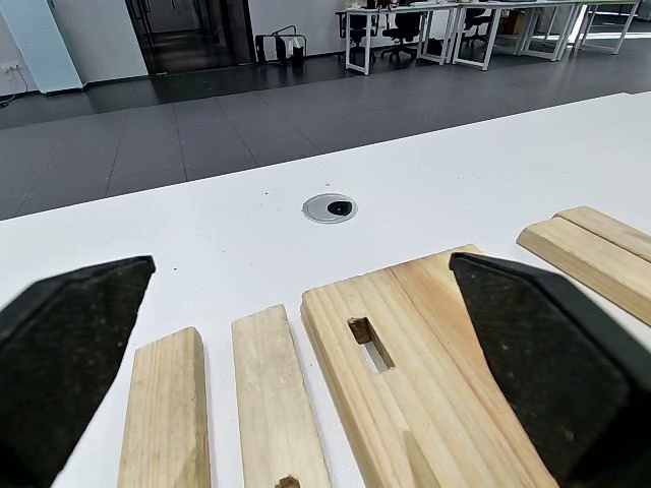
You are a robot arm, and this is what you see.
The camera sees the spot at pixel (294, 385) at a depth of 16.9 centimetres.
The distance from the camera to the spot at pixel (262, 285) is 25.6 centimetres.
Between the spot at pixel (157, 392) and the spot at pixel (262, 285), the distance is 10.8 centimetres.
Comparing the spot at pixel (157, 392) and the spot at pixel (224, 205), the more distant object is the spot at pixel (224, 205).
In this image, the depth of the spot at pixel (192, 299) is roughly 24.7 centimetres.
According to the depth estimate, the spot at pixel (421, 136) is 49.9 centimetres from the camera.
